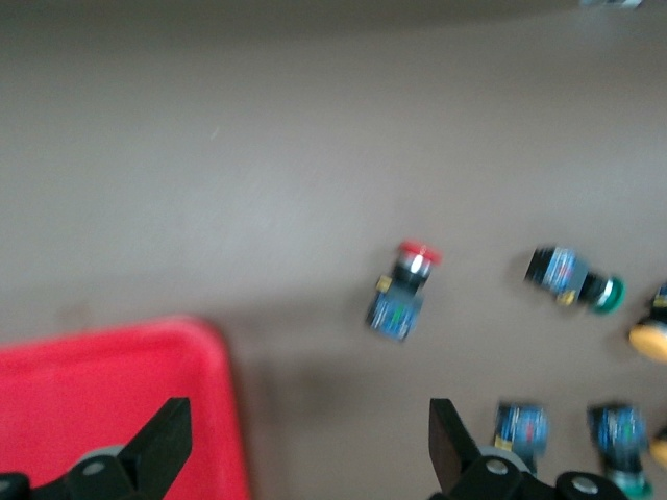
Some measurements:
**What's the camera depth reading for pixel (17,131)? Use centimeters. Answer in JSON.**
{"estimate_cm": 31}

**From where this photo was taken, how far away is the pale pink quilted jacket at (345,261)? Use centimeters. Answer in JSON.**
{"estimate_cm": null}

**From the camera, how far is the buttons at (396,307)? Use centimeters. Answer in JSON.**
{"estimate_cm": 34}

